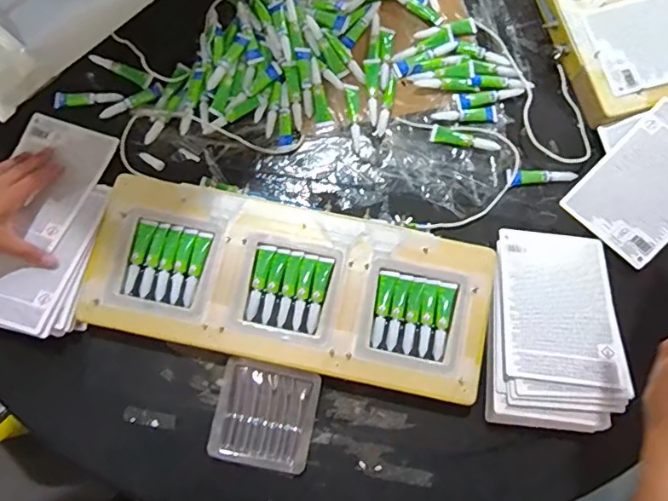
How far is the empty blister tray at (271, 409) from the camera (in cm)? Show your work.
Endpoints: (274, 365), (253, 467)
Actual size ~ 11.1 cm
Apparent size = sqrt((274 - 253)**2 + (467 - 365)**2) = 104 px
Focal length ~ 510 px
Depth = focal length * actual size / apparent size = 510 * 11.1 / 104 = 54.4 cm
